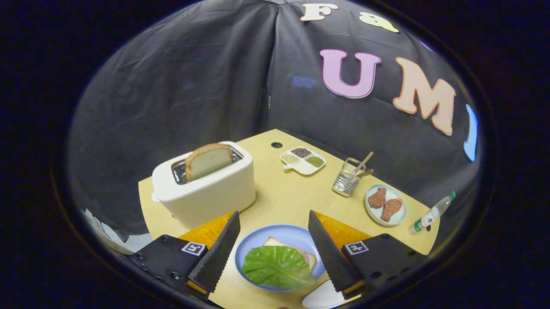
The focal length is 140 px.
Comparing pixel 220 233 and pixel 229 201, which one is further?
pixel 229 201

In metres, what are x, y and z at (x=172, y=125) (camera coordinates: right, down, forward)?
(-0.552, -0.206, 0.560)

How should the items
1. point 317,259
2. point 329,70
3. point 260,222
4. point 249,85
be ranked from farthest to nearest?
1. point 249,85
2. point 329,70
3. point 260,222
4. point 317,259

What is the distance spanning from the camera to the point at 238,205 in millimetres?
322

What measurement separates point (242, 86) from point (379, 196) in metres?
0.91

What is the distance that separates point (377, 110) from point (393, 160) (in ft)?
0.92

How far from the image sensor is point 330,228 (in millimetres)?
98

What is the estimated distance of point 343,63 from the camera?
46.3 cm

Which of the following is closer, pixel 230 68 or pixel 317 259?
pixel 317 259

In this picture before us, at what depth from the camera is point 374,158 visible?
0.58 metres

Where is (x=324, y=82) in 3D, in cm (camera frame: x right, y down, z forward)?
(23.1, -44.9, 57.9)

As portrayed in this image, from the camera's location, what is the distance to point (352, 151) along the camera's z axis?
25.64 inches

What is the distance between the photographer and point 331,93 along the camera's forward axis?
0.59m

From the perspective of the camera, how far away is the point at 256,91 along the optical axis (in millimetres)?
770

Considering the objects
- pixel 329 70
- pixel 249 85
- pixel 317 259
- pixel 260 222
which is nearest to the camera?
pixel 317 259

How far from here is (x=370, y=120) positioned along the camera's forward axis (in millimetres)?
526

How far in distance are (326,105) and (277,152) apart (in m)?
0.37

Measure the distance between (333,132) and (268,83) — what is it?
1.765ft

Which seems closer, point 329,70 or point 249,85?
point 329,70

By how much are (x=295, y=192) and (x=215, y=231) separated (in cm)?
36.5

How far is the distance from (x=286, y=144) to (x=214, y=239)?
0.62m

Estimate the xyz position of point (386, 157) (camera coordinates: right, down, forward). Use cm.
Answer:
(51.7, -1.2, 53.6)

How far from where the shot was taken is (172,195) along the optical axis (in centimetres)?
18.4
